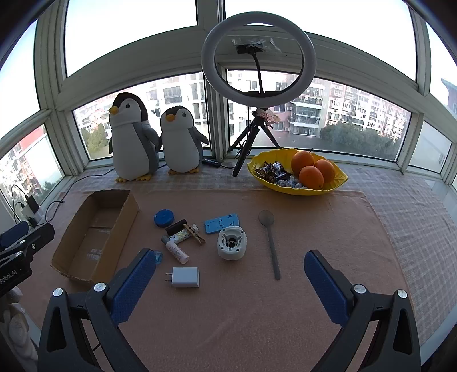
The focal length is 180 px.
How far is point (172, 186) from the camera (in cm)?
51.6
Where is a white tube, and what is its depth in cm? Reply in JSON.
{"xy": [178, 252], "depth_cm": 32.4}
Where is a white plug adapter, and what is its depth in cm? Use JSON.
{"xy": [184, 277], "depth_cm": 28.3}
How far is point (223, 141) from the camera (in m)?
0.57
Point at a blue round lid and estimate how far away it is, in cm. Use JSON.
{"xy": [163, 218], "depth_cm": 40.0}
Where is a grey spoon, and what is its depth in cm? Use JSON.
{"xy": [270, 240], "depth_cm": 35.6}
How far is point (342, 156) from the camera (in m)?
0.61
